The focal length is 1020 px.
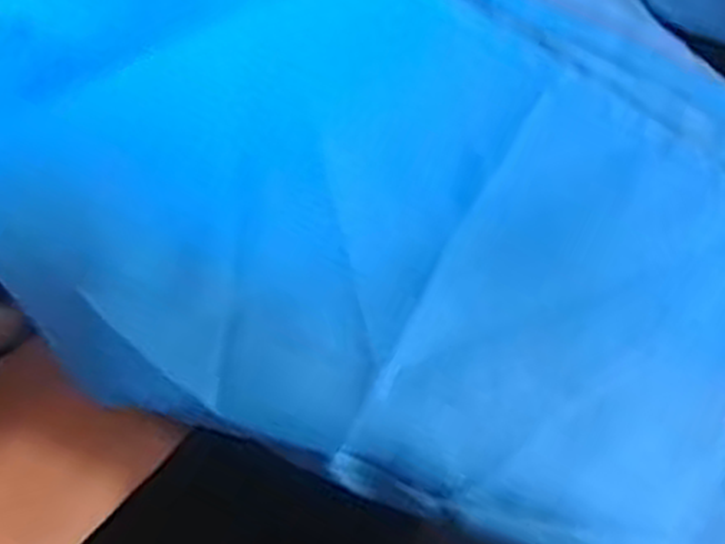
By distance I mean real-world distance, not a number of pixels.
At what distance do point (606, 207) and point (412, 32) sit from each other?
87 mm

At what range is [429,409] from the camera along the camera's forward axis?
0.341 metres

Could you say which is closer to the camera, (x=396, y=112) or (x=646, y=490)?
(x=396, y=112)

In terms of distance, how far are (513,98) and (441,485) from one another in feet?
0.434

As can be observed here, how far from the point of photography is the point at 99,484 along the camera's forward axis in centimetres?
39.3

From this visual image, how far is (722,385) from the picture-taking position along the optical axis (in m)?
0.366

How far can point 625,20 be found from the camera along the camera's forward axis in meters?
0.350

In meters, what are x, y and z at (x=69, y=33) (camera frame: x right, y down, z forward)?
(-0.098, -0.081, 0.350)

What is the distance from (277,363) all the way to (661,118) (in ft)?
0.507

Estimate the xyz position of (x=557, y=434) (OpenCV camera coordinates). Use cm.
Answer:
(6.8, 5.6, 35.0)

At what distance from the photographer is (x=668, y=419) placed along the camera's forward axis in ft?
1.190

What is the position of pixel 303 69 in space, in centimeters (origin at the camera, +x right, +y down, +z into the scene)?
(-1.8, -6.5, 32.9)

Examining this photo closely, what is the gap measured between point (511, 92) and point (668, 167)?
62 millimetres

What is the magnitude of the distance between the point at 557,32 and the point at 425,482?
15.7 cm

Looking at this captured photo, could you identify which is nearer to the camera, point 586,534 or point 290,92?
point 290,92

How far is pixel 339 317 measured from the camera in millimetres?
338

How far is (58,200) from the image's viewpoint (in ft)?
1.142

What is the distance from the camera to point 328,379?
1.112ft

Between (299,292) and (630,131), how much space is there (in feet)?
0.405

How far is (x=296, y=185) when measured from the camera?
334 millimetres
